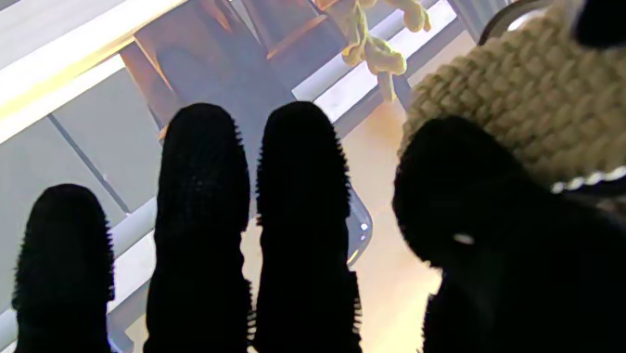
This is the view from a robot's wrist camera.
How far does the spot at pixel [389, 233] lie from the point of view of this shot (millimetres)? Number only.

474

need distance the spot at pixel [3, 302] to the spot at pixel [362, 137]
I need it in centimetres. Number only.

31.2

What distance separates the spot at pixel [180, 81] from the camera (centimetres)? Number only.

38.2

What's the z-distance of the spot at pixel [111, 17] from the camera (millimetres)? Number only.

361

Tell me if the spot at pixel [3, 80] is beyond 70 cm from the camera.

No.

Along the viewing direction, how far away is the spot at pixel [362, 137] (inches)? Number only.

18.5

